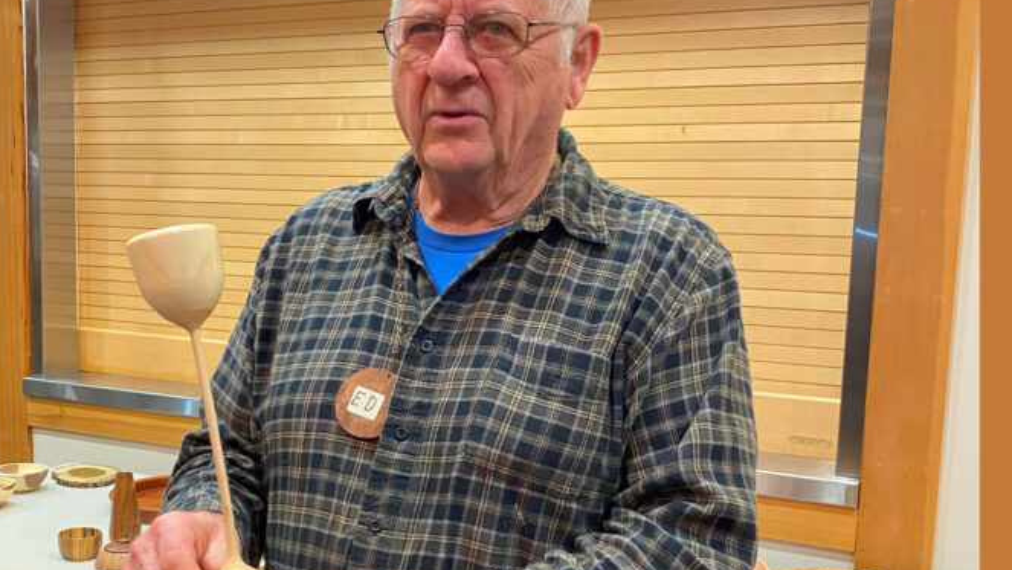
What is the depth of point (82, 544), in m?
1.83
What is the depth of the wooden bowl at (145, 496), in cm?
221.9
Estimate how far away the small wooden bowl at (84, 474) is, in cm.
238.9
